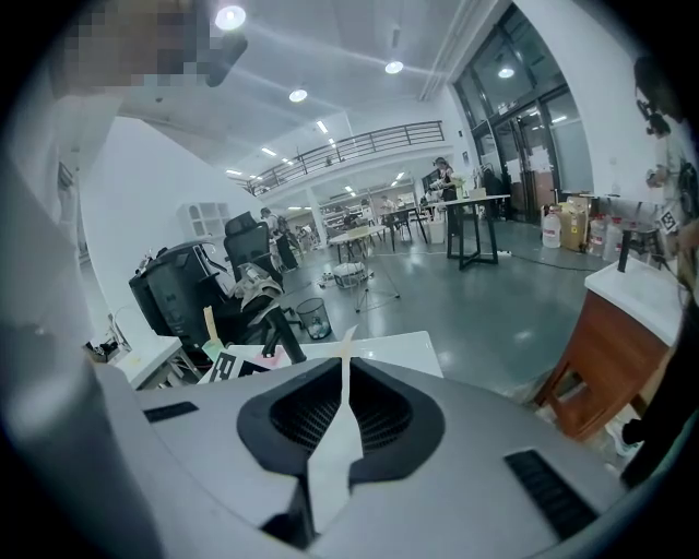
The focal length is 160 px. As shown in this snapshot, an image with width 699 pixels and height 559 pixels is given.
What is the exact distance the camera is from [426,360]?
324 mm

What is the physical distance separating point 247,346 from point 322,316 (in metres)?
0.734

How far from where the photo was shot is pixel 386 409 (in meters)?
0.072

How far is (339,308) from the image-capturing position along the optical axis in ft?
5.359

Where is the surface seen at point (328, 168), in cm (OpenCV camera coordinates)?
(-68.8, -364.5, 500.5)

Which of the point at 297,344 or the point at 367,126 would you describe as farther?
the point at 367,126

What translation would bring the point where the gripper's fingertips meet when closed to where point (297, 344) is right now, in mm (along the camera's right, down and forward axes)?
(-127, 128, 301)

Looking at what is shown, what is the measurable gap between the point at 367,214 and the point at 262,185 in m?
4.272

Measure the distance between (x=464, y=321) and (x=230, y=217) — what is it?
3.959m

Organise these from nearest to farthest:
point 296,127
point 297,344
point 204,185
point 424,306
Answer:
point 297,344 → point 424,306 → point 204,185 → point 296,127

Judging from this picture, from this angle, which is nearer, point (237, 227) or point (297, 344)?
point (297, 344)

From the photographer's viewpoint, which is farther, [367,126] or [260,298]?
[367,126]

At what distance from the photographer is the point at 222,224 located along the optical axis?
2.577m

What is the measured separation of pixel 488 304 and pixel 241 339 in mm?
2135

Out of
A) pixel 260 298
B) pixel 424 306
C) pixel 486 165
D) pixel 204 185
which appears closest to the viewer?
pixel 260 298

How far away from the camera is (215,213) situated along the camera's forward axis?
8.014ft

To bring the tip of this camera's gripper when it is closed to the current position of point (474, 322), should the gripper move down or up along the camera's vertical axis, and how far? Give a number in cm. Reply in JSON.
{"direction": "down", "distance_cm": 26.7}

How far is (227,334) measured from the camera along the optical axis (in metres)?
1.233

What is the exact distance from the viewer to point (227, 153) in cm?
428.0

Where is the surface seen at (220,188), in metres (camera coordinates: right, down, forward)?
(-2.607, -1.782, 2.615)

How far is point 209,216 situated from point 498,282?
4.134 meters

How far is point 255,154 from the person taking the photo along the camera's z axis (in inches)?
188.71

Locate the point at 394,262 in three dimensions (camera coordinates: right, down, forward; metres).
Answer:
(0.701, -0.203, 2.440)

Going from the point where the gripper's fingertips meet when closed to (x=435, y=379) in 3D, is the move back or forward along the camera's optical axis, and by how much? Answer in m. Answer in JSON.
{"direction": "back", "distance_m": 0.032}

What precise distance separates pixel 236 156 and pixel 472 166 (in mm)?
7737

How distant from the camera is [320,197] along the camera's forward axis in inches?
227.61

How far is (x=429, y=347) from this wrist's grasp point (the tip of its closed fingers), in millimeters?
339
